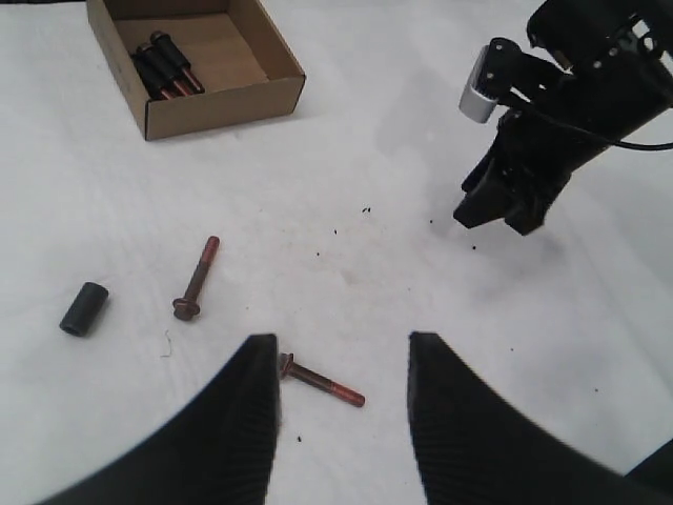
What's the camera depth reading for the loose sleeve located at column 84, row 308?
A) 161 millimeters B) 353 millimeters
Answer:
B)
So how far away from us is point column 493, row 437 in this picture?
A) 151 millimeters B) 75 millimeters
Answer:
B)
quick check: point column 488, row 331 or point column 36, row 222 closer to cam?
A) point column 488, row 331 B) point column 36, row 222
Answer:
B)
Estimate the extra distance from the camera to point column 385, row 305 compared with point column 76, row 249.
A) 32 millimeters B) 127 millimeters C) 63 millimeters
Answer:
C)
Are the camera and point column 349, row 345 separated by more than 800 millimeters?
A) No B) Yes
Answer:
A)
Let me know the depth of point column 251, row 210.
A) 456 millimeters B) 236 millimeters
Answer:
A)
